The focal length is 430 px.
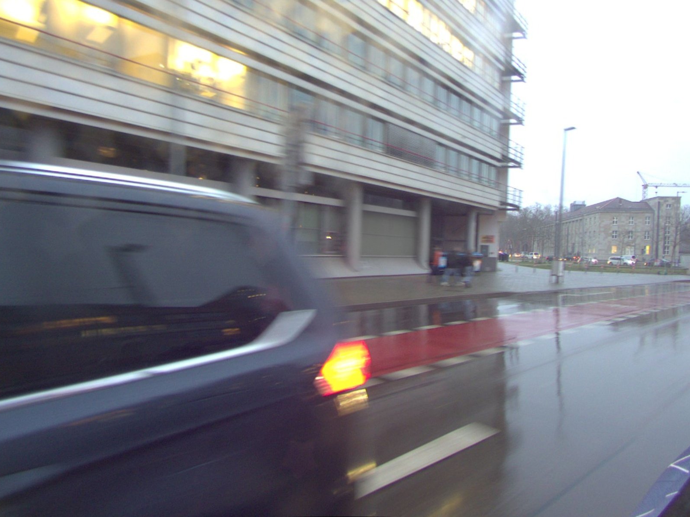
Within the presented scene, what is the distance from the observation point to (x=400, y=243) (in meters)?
23.4

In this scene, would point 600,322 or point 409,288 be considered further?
point 409,288

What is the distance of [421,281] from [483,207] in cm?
1733

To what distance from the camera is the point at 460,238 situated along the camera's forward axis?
34.4m

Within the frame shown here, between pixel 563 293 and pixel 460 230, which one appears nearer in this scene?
pixel 563 293

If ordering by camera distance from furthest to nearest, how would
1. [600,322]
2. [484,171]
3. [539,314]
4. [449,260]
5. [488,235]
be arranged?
[488,235] → [484,171] → [449,260] → [539,314] → [600,322]

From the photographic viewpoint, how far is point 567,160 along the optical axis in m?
24.7

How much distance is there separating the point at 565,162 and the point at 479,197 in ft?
16.9

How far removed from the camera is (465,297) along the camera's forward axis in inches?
594

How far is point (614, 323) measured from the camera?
31.4ft

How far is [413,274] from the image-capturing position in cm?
2273

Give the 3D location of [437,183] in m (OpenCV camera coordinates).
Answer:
(5.27, -3.98, 23.45)

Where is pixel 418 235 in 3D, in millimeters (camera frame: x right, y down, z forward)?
(4360, -1244, 24490)

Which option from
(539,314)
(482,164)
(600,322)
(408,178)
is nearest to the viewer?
(600,322)

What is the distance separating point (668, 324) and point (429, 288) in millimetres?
7828

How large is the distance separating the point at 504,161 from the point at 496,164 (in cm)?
54

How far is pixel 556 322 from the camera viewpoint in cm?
968

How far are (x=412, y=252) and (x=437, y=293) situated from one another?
952 cm

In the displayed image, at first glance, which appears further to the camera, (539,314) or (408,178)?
(408,178)

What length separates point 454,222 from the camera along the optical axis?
114 feet

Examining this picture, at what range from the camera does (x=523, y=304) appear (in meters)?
13.3

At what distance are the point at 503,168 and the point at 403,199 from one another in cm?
1449

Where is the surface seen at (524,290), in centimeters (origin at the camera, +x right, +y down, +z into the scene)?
(772, 130, 1818)
